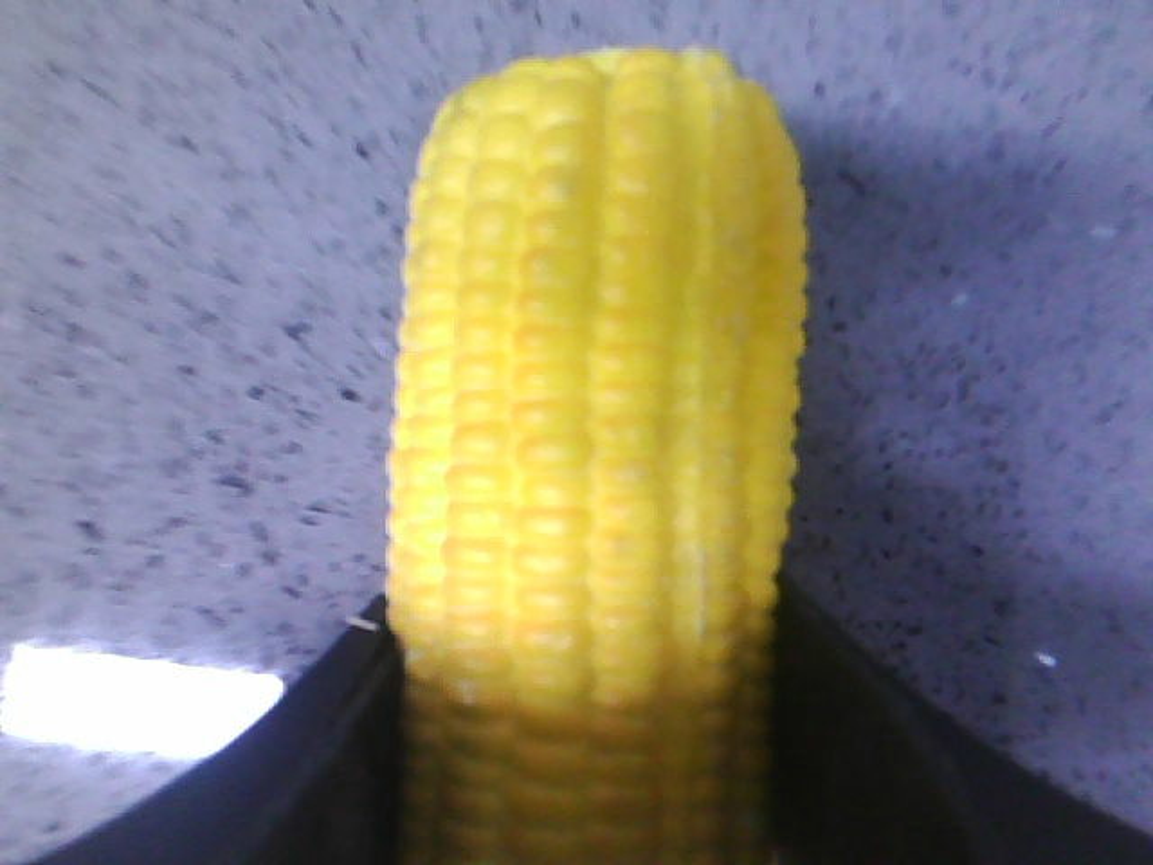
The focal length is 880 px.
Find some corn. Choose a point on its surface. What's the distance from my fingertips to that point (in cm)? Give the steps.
Where the fingertips would meet: pixel (593, 655), depth ≈ 11.7 cm
Corn: pixel (590, 469), depth ≈ 9.0 cm
Forward = object depth - fingertip depth = 9.0 - 11.7 = -2.7 cm
Right of the fingertips ≈ -0.1 cm
Down from the fingertips ≈ -2.6 cm
Distance = √(forward² + right² + down²) = √((-2.7)² + (-0.1)² + (-2.6)²) = 3.7 cm
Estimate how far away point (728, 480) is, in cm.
9.5
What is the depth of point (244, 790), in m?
0.067
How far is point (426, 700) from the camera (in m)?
0.086
